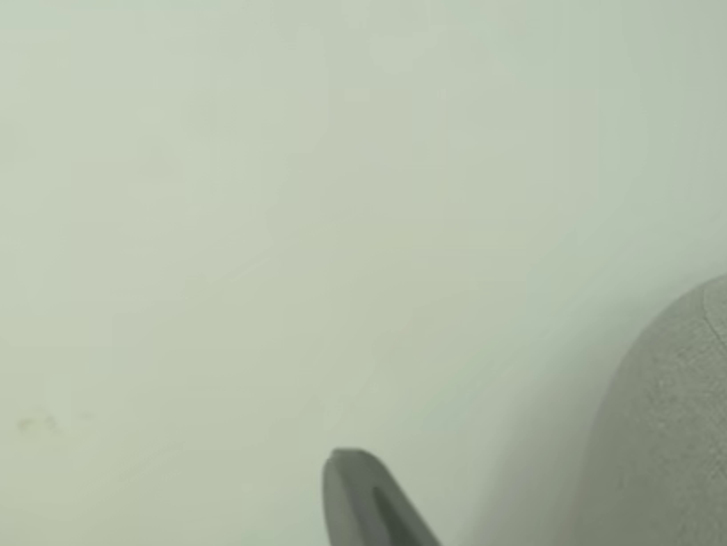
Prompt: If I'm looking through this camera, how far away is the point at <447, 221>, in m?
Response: Estimated at 0.557 meters.

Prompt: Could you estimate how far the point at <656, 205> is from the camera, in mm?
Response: The depth is 551 millimeters.

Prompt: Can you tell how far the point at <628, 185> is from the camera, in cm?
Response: Maybe 54.7 centimeters.

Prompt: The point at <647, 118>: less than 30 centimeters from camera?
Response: no

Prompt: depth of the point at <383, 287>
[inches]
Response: It's 22.7 inches away.

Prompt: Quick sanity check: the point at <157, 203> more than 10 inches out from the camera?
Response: yes

